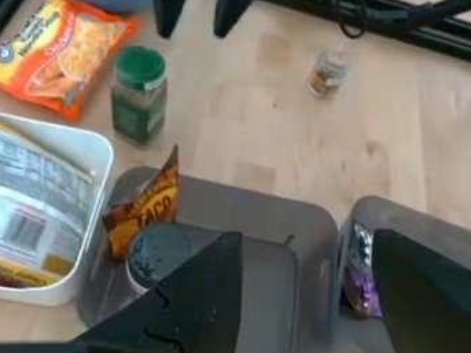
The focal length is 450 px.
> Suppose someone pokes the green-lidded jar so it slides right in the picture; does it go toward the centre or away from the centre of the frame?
toward the centre
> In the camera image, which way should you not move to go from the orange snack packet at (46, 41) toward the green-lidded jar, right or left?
left
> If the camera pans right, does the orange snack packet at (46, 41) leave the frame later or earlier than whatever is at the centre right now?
earlier
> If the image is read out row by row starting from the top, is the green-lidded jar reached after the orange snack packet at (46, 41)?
yes
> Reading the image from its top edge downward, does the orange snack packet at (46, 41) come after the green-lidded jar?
no
